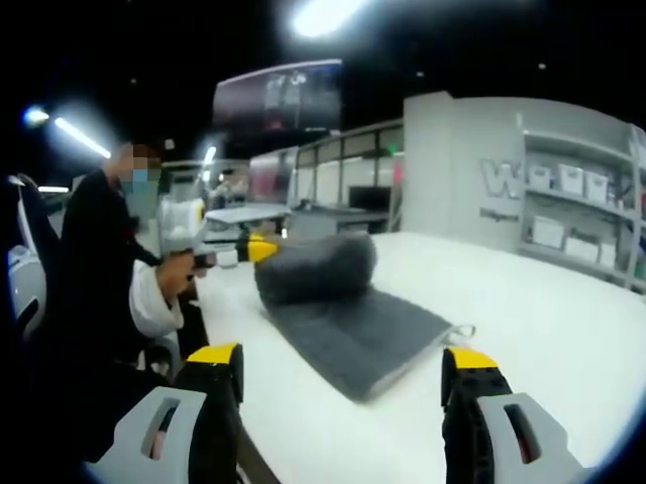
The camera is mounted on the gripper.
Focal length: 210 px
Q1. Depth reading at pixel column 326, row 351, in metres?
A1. Approximately 0.225 metres

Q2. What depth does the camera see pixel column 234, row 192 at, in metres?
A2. Approximately 3.975 metres

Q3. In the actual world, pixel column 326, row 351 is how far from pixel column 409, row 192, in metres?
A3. Approximately 2.870 metres

